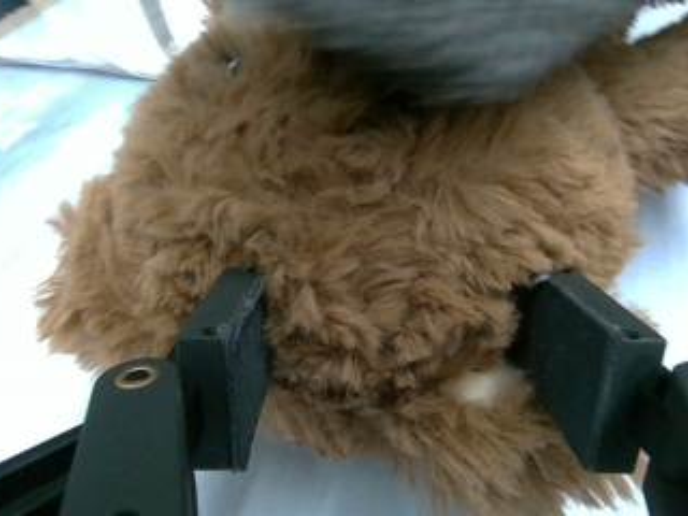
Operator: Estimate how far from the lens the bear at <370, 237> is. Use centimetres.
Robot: Roughly 8.6 cm.
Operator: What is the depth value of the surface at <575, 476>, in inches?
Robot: It's roughly 3.5 in from the lens.
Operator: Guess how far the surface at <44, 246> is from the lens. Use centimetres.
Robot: Close to 22.1 cm.
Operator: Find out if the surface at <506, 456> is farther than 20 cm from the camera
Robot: no
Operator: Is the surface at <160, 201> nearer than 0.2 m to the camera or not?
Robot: yes
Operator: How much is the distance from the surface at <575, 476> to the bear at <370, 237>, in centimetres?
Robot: About 6.0 cm apart.
